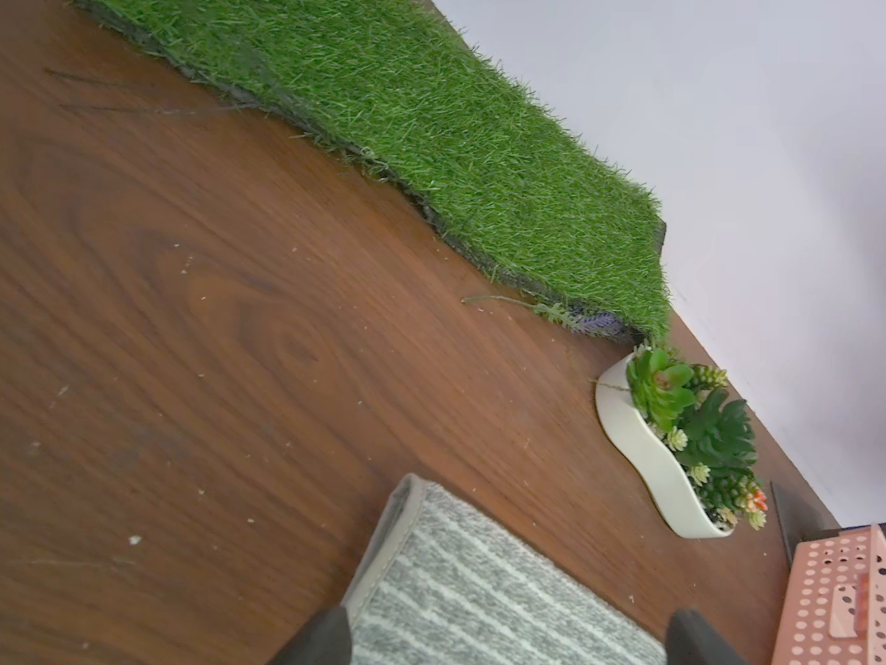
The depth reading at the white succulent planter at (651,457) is 14.1 inches.
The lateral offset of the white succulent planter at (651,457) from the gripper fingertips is 4.7 inches right.
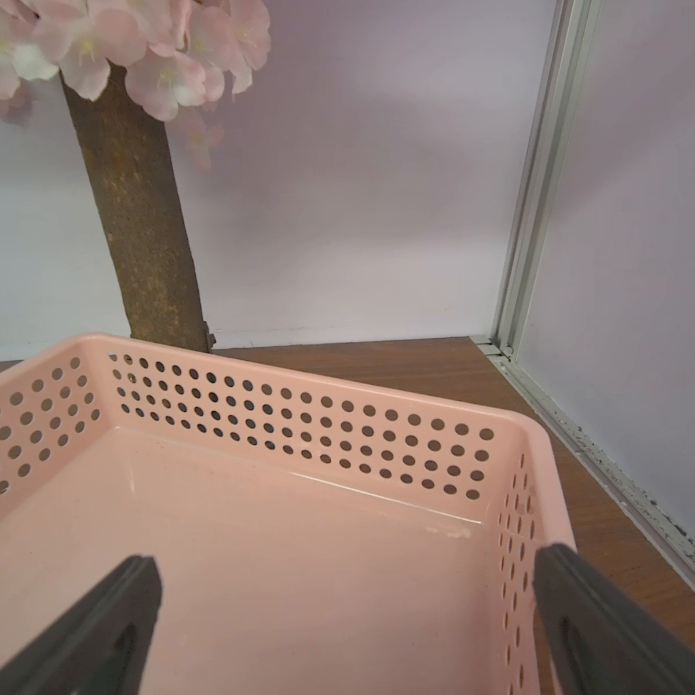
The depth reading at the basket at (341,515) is 10.2 inches.
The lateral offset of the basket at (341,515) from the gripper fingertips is 0.3 inches right.
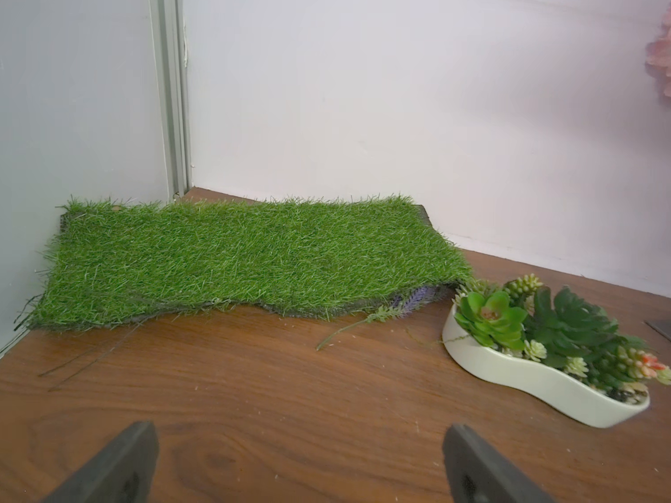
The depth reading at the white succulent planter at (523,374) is 10.7 inches.
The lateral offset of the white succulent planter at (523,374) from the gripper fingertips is 8.1 inches right.
